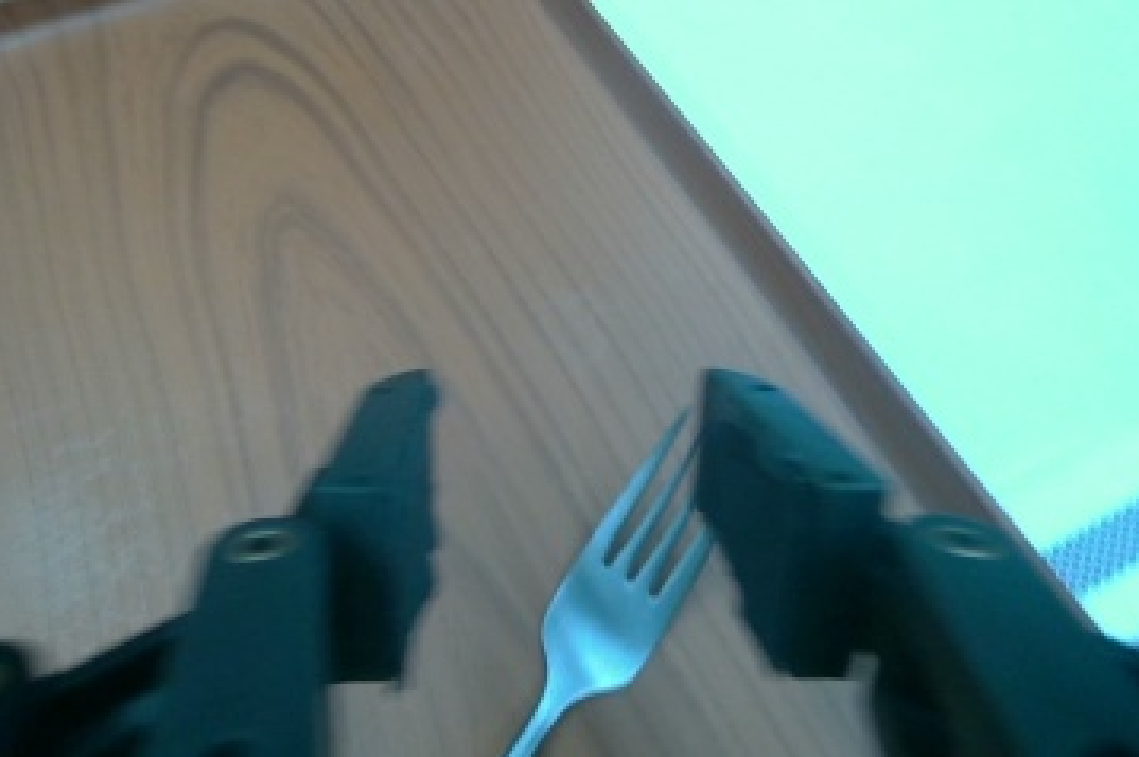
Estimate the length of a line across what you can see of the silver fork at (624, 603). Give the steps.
Real size ~ 2.4 cm
Edges: (572, 572), (667, 629)
Size in the image = sqrt((667 - 572)**2 + (629 - 572)**2) = 111 px
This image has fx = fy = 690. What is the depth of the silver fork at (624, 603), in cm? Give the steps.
Distance = focal length * real size / size in the image = 690 * 2.4 / 111 = 14.9 cm
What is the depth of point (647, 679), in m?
0.146
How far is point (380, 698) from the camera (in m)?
0.146
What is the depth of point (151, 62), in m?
0.240
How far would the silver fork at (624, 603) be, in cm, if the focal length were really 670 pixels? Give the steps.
Distance = focal length * real size / size in the image = 670 * 2.4 / 111 = 14.5 cm
